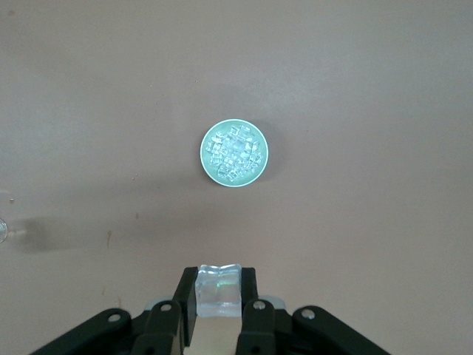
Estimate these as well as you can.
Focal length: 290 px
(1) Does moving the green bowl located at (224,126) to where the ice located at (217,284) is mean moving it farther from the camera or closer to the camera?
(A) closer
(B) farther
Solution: A
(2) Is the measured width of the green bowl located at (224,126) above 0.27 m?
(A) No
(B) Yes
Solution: A
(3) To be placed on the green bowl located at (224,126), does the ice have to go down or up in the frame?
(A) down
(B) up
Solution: B
